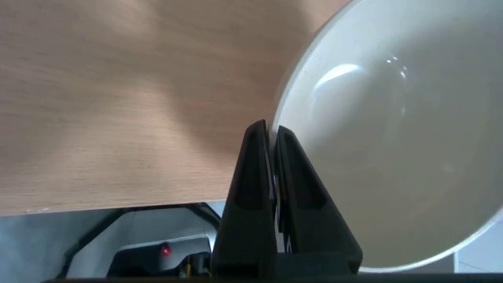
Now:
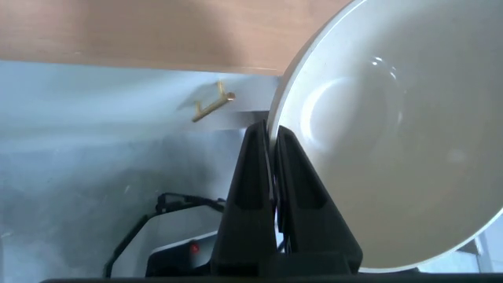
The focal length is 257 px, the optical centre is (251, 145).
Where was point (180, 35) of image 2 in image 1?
[196, 86]
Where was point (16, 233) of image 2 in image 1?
out of view
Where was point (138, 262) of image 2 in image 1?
[103, 258]
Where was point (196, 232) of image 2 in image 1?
[170, 234]
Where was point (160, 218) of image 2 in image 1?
[135, 215]
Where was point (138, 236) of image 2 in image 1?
[108, 230]
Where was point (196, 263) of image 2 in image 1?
[165, 266]
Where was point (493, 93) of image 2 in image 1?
out of view
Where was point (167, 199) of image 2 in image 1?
hidden
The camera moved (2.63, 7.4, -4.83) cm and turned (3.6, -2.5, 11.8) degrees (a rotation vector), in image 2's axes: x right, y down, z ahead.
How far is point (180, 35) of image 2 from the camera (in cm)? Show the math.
Match in image 1: (196, 86)
Lens distortion: small
Corrected for the turn = (196, 86) rotated by (-3.6, 2.5, -11.8) degrees = (199, 114)
Disparity in y = 114 - 35 = 79 px
Pixels from centre = 114 - 145 = -31 px
Depth = (focal length × move down - pixels from centre × move ahead) / disparity = (257 × 7.4 - (-31) × (-4.83)) / 79 = (1901.8 - 149.73) / 79 = 1752.07 / 79 = 22.2 cm
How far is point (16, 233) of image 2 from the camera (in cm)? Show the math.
Match in image 1: out of view, so can't triangulate
Estimated depth ≈ 72.7 cm
